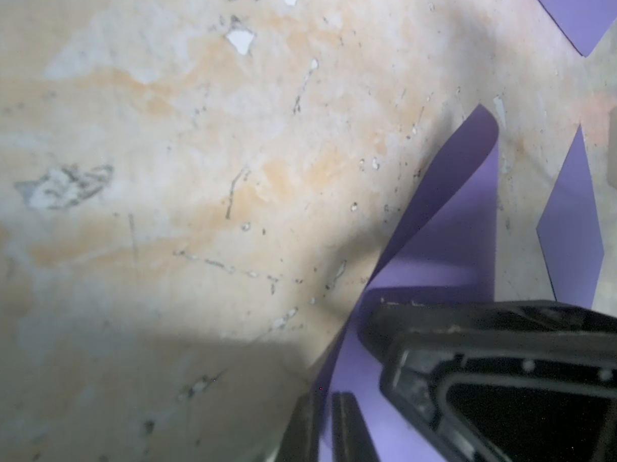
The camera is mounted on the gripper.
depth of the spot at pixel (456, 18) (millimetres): 158
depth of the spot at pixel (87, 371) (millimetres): 73
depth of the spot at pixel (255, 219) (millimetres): 94
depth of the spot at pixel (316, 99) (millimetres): 107
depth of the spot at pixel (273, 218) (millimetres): 98
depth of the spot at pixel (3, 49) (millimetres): 65
